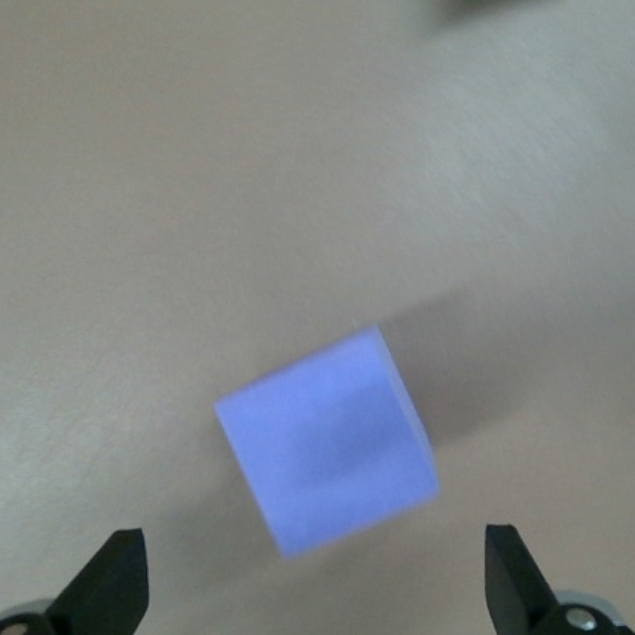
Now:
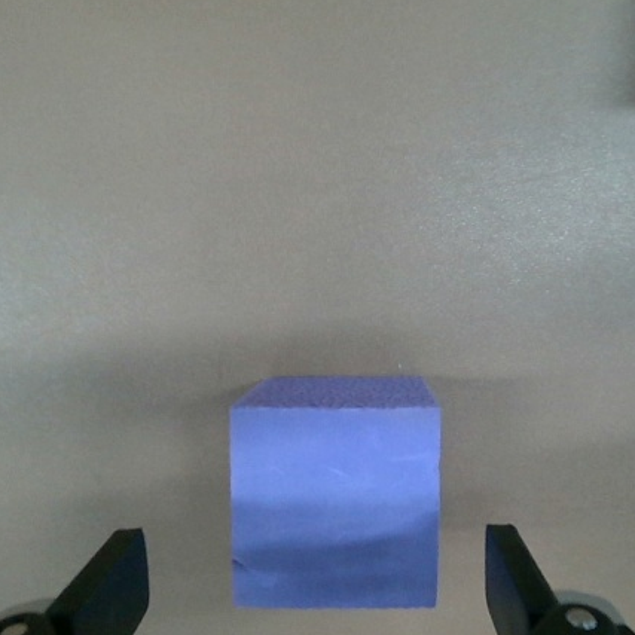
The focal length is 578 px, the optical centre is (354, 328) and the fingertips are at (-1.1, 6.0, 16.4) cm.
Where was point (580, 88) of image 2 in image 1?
[394, 37]
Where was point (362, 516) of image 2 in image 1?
[349, 443]
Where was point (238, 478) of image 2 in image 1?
[242, 455]
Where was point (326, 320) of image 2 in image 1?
[280, 313]
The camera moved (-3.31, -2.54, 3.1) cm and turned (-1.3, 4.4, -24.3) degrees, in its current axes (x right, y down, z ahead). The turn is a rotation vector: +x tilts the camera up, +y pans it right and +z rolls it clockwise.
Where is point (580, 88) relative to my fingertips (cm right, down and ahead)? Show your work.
Same point in image 1: (394, 37)
Lens distortion: small
Corrected for the turn = (394, 37) rotated by (1.3, -4.4, 24.3) degrees = (470, 57)
Disparity in x = 470 - 580 = -110 px
Pixels from centre = 470 - 354 = 116 px
Depth = (focal length * move right - pixels from centre * move ahead) / disparity = (578 * (-3.31) - 116 * 3.1) / (-110) = (-1913.18 - 359.6) / (-110) = -2272.78 / (-110) = 20.7 cm
Right of the camera = (x - centre x) * depth / focal length = (580 - 354) * 20.7 / 578 = 8.1 cm
Down from the camera = (y - centre y) * depth / focal length = (88 - 328) * 20.7 / 578 = -8.6 cm
From the fingertips = (right, down, depth) - fingertips = (8.1, -8.6, 20.7) - (-1.1, 6.0, 16.4) = (9.2, -14.6, 4.3) cm
Between the fingers? no
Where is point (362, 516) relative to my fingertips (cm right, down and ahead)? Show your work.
Same point in image 1: (349, 443)
Lens distortion: small
Corrected for the turn = (349, 443) rotated by (1.3, -4.4, 24.3) degrees = (262, 409)
Disparity in y = 409 - 516 = -107 px
Pixels from centre = 409 - 328 = 81 px
Depth = (focal length * move down - pixels from centre * move ahead) / disparity = (578 * (-2.54) - 81 * 3.1) / (-107) = (-1468.12 - 251.1) / (-107) = -1719.22 / (-107) = 16.1 cm
Right of the camera = (x - centre x) * depth / focal length = (362 - 354) * 16.1 / 578 = 0.2 cm
Down from the camera = (y - centre y) * depth / focal length = (516 - 328) * 16.1 / 578 = 5.2 cm
From the fingertips = (right, down, depth) - fingertips = (0.2, 5.2, 16.1) - (-1.1, 6.0, 16.4) = (1.3, -0.8, -0.3) cm
Between the fingers? yes
